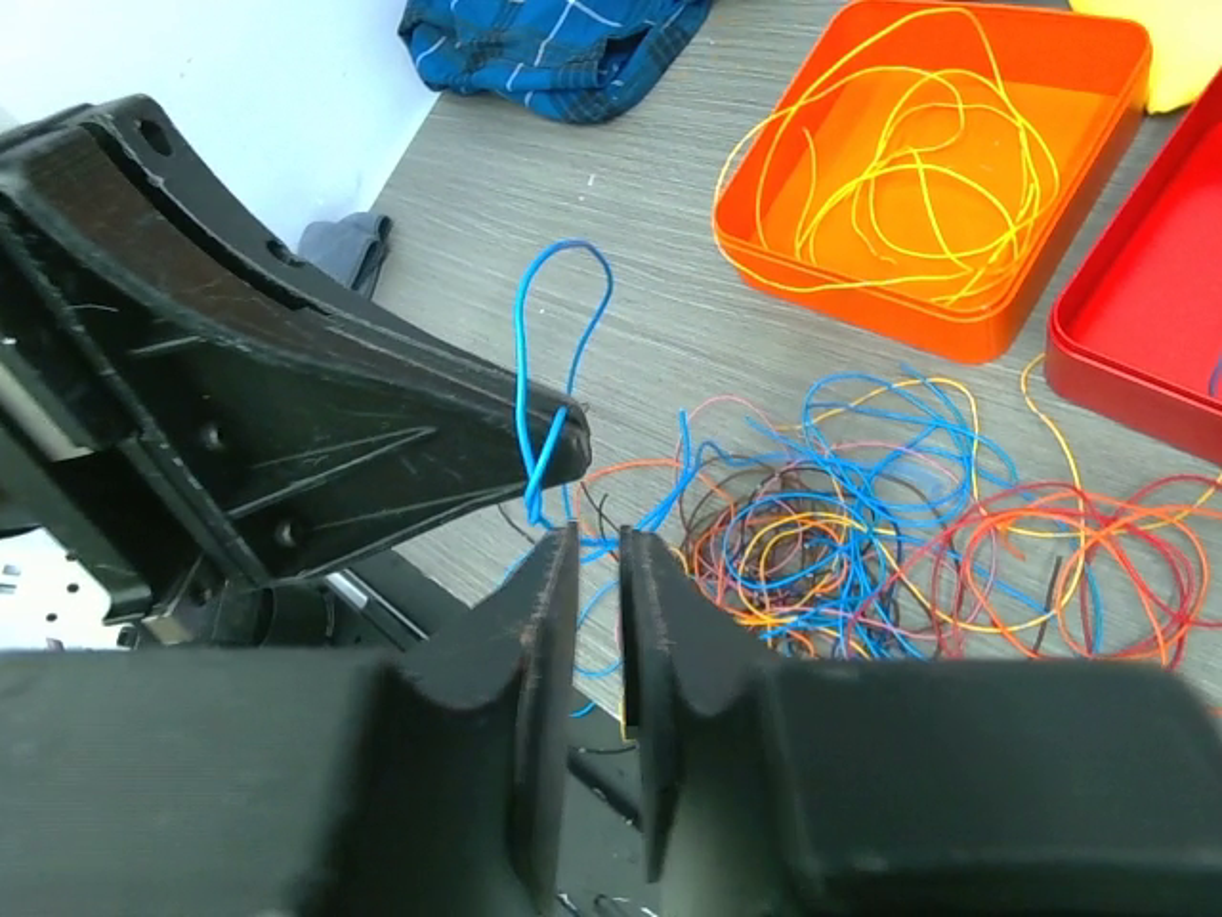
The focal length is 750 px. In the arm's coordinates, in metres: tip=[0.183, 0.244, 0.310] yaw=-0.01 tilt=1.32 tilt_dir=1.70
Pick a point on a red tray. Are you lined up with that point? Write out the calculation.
Red tray: at (1135, 325)
Where the gripper would land if lowered straight down: (871, 694)
Error right in the picture ≈ 0.156 m
Error up in the picture ≈ 0.175 m
Picture right, in the arm's axes = (cos(yaw), sin(yaw)) = (cos(-0.01), sin(-0.01)) = (1.000, -0.010)
Picture up, in the arm's axes = (-sin(yaw), cos(yaw)) = (0.010, 1.000)
Move = error right · picture right + error up · picture up = 0.156 · (1.000, -0.010) + 0.175 · (0.010, 1.000) = (0.158, 0.173) m
Target = tip + move = (0.183, 0.244) + (0.158, 0.173) = (0.341, 0.417) m
Distance to move = √(0.158² + 0.173²) = 0.234 m
Lined up (within 0.02 m)? 0.234 ≥ 0.02, so no
